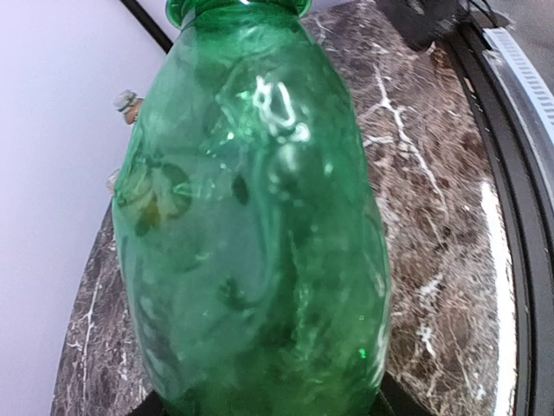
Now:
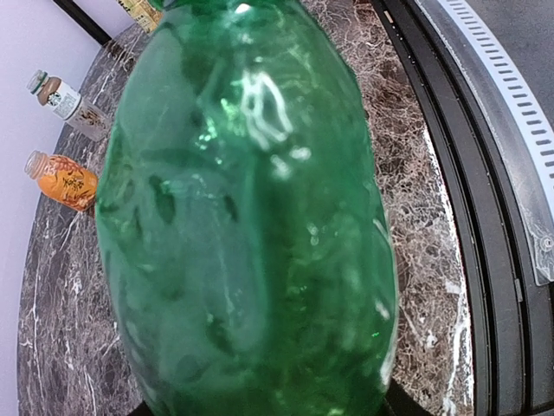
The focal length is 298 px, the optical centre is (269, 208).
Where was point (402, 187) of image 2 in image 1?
[473, 257]
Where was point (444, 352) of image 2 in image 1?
[490, 405]
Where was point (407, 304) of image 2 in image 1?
[465, 361]
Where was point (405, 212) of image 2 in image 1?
[473, 280]
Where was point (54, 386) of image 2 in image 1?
[101, 391]
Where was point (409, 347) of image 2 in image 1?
[462, 397]
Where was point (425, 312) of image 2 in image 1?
[479, 369]
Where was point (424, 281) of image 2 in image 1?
[482, 342]
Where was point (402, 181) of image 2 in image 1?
[474, 251]
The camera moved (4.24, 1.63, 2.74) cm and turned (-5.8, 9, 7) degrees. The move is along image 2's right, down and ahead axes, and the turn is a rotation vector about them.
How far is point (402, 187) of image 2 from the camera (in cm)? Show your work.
Match in image 1: (473, 257)
Lens distortion: too large to triangulate
Depth by eye ≈ 22.7 cm
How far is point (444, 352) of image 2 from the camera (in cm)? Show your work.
Match in image 1: (490, 405)
Lens distortion: too large to triangulate
Depth by eye ≈ 17.1 cm
